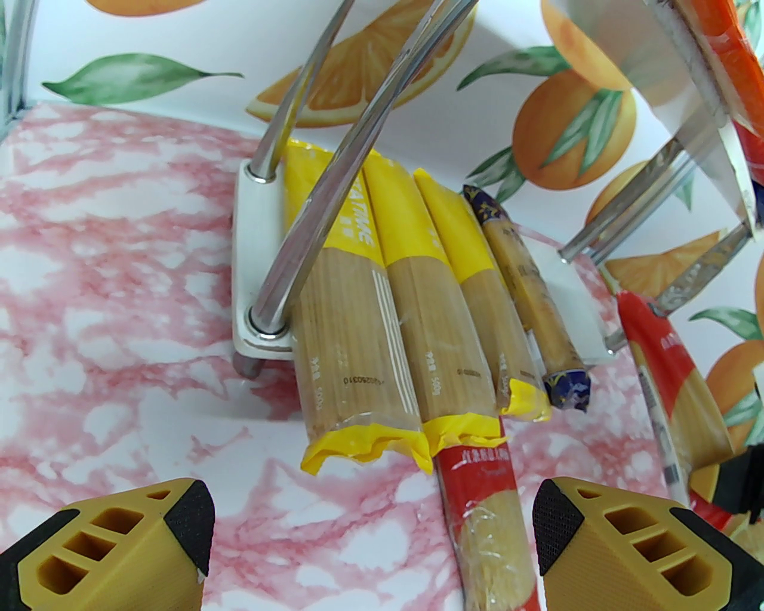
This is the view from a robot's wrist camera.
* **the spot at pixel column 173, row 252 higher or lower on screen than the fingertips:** higher
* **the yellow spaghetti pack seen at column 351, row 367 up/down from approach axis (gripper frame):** 5.0 cm down
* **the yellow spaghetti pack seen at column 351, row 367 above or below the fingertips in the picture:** above
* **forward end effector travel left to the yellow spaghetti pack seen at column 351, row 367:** 12.5 cm
